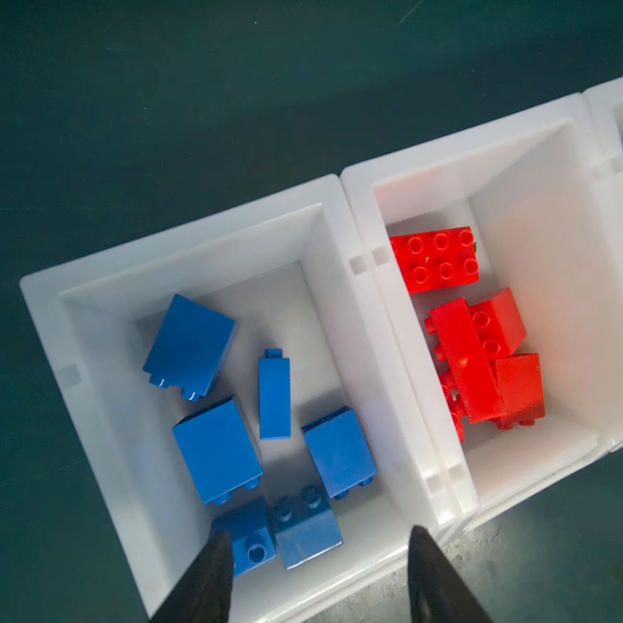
**Question:** Of two statements, 'the small blue lego at (188,351) is left of the centre' and 'the small blue lego at (188,351) is right of the centre', which is true, the first or the second?
**Answer:** The first.

**Question:** Of right or left, which half of the picture lacks the small blue lego at (188,351)?
**Answer:** Right.

